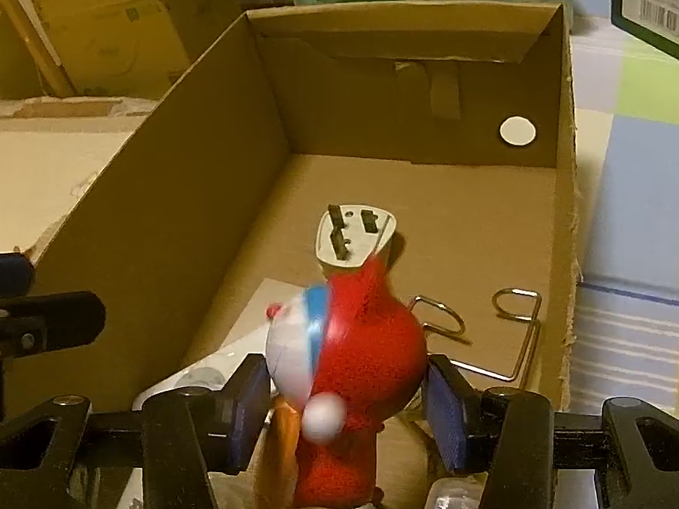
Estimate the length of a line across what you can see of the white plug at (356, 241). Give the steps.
Physical size: about 4.5 cm
Edges: (316, 241), (391, 241)
Size in the image = 391 - 316 = 75 px
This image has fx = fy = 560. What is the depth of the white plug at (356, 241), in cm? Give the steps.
Distance = focal length * physical size / size in the image = 560 * 4.5 / 75 = 33.6 cm
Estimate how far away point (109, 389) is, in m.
0.263
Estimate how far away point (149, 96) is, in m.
1.198
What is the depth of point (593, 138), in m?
0.391
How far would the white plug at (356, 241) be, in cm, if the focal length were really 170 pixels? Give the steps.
Distance = focal length * physical size / size in the image = 170 * 4.5 / 75 = 10.2 cm
